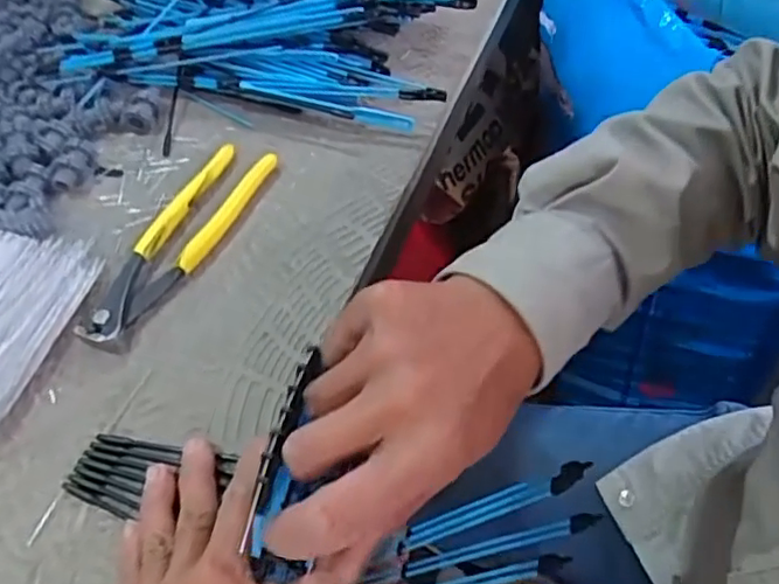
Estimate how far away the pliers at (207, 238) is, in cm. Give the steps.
Edges: (269, 152), (99, 347)
Actual span across the view ≈ 17.2 cm
Span in pixels = √((269 - 99)² + (347 - 152)²) = 259 px
Focal length ≈ 680 px
Distance from the camera = focal length · actual span / span in pixels = 680 · 17.2 / 259 = 45.2 cm
